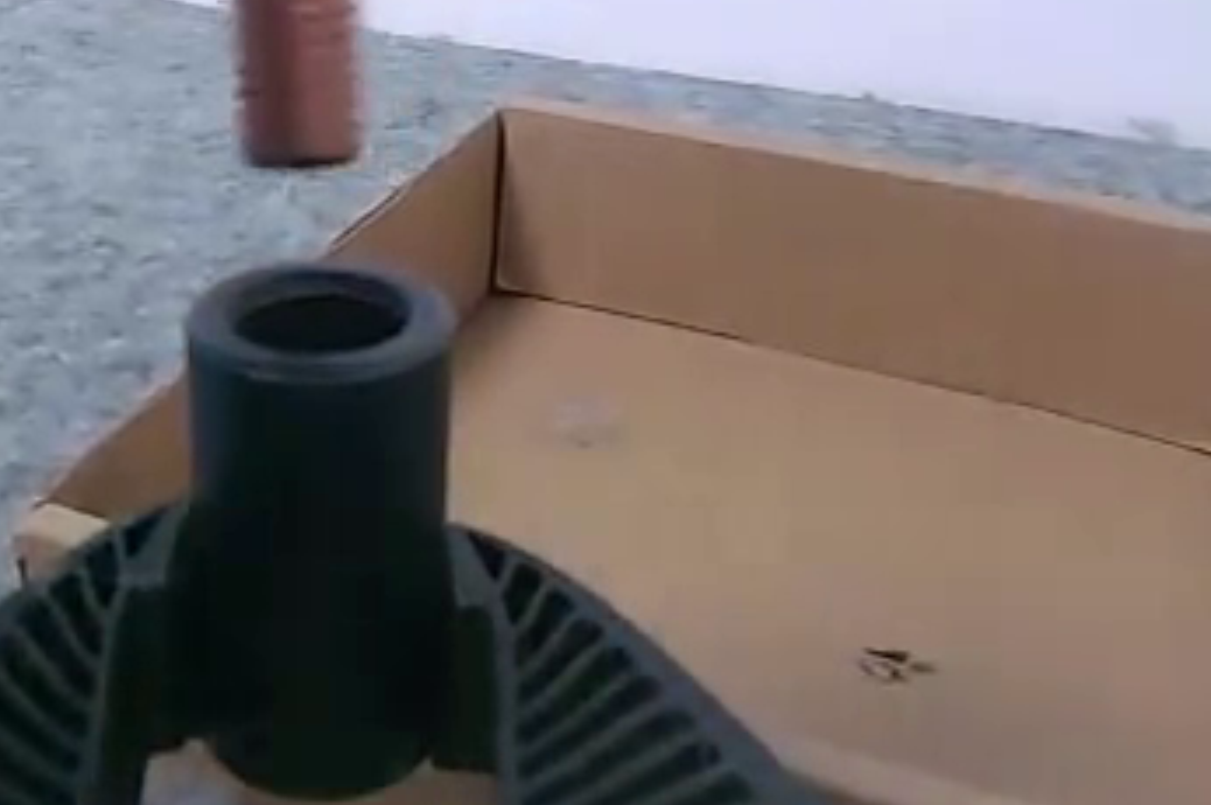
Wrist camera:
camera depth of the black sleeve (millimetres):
113
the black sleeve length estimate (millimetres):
42
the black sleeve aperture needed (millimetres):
20
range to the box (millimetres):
307
